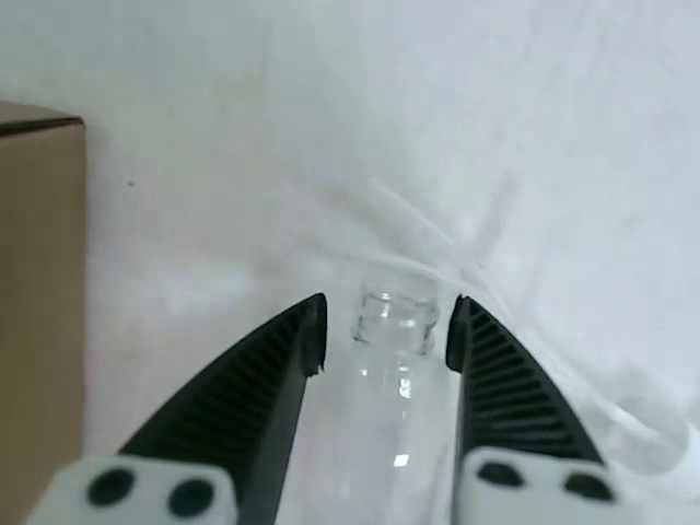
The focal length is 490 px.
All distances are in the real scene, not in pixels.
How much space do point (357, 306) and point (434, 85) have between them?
0.065 meters

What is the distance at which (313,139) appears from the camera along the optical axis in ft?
0.432

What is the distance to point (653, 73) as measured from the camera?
0.131m

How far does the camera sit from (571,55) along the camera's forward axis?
0.128 metres

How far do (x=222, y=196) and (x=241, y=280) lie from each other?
0.024 m

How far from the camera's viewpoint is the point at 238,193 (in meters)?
0.135

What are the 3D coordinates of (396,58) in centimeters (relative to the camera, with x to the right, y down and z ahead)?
(0.9, -5.2, 12.7)

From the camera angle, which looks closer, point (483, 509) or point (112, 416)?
point (483, 509)

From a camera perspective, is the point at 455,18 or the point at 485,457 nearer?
the point at 485,457

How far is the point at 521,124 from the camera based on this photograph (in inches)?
5.22

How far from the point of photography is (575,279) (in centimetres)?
14.3

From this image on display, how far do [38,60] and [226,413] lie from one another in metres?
0.100

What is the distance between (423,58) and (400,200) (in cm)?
3.7

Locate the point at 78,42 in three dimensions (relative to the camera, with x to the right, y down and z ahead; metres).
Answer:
(-0.070, -0.055, 0.122)

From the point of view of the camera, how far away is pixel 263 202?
0.136 m

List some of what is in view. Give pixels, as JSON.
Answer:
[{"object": "box", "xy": [38, 329]}]

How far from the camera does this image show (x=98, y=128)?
129mm
